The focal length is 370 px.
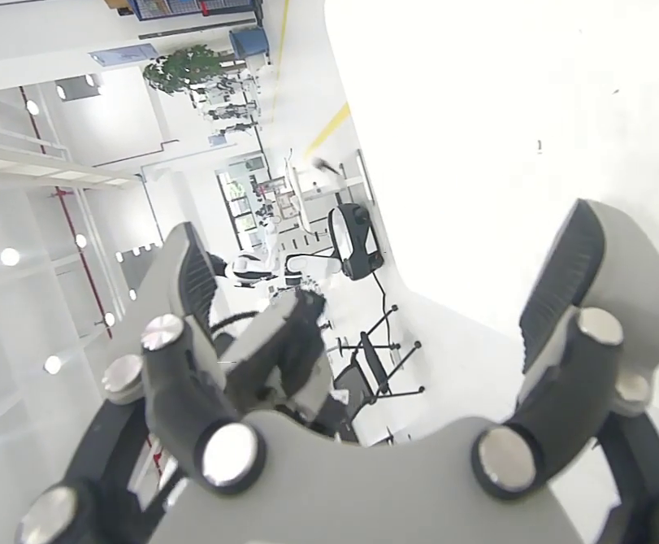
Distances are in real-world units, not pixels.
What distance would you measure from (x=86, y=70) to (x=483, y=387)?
19.430 feet

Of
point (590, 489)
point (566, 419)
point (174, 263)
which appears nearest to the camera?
point (566, 419)

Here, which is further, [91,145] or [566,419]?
[91,145]

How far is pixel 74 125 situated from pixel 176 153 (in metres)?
1.637

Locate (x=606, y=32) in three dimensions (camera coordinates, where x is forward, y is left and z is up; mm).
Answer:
(177, -168, 144)

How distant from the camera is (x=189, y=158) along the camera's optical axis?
21.988ft

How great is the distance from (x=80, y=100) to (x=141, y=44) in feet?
8.072

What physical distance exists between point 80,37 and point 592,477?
613.0 cm

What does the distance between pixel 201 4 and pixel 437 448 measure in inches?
214.51

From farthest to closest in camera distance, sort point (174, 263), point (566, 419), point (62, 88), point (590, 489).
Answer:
point (62, 88) > point (590, 489) > point (174, 263) > point (566, 419)

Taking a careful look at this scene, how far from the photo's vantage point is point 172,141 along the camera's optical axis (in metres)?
6.549

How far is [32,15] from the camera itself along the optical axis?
4.150m

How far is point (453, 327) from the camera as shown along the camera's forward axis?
2343 millimetres

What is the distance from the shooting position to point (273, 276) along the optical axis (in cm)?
312.8

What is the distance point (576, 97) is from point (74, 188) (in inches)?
326.84

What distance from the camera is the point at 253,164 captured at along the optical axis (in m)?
6.696

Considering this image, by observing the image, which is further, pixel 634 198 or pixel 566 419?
pixel 634 198

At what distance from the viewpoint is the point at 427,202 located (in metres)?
0.502

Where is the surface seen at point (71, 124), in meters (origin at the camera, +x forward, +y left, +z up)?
(6.354, 4.377, 2.589)

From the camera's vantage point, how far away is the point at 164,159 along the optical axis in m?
6.648

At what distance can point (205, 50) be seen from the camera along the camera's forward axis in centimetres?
479.9

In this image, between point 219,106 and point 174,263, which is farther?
point 219,106

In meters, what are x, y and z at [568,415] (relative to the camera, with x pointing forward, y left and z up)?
(0.065, -0.042, -0.024)
